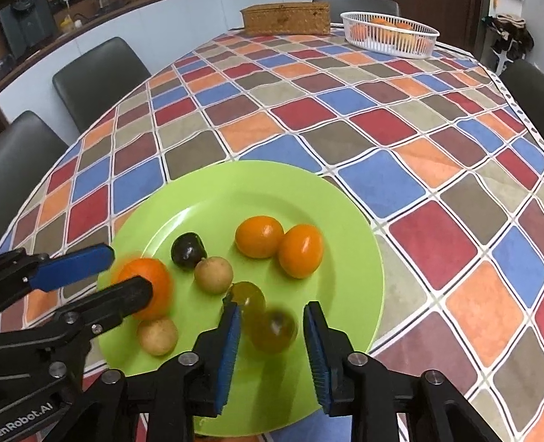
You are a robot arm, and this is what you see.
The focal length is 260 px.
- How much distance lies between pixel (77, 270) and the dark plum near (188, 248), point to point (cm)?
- Around 8.2 centimeters, point to point.
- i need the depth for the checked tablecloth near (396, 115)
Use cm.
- About 30.6 centimeters from the camera.
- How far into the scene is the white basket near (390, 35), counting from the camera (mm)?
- Somewhere near 461 millimeters.
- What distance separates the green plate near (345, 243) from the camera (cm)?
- Its depth is about 18.1 centimeters.
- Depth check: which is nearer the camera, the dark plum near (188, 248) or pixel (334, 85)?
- The dark plum near (188, 248) is closer.
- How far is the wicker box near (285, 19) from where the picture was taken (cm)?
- Roughly 59.0 centimeters.
